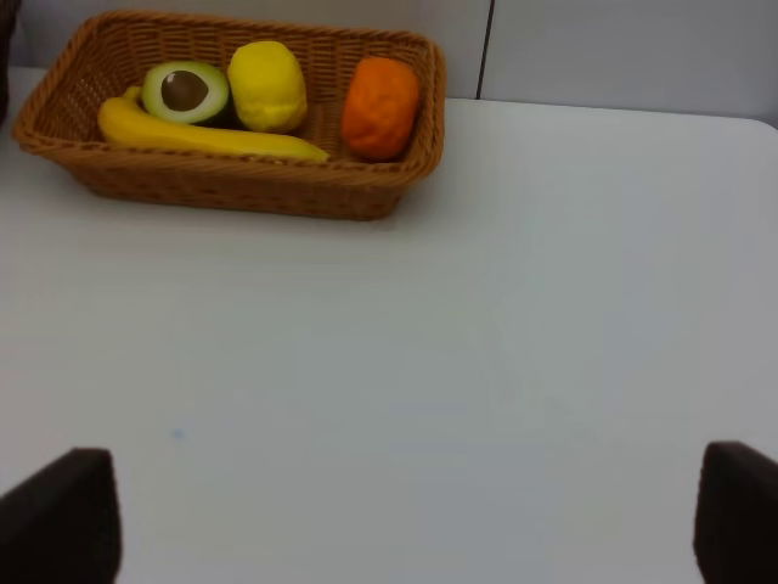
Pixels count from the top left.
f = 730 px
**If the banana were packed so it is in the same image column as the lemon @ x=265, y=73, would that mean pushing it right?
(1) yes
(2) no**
1

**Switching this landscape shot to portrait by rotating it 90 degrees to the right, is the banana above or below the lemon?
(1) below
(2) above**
2

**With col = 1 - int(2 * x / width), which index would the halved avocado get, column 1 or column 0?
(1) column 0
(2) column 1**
2

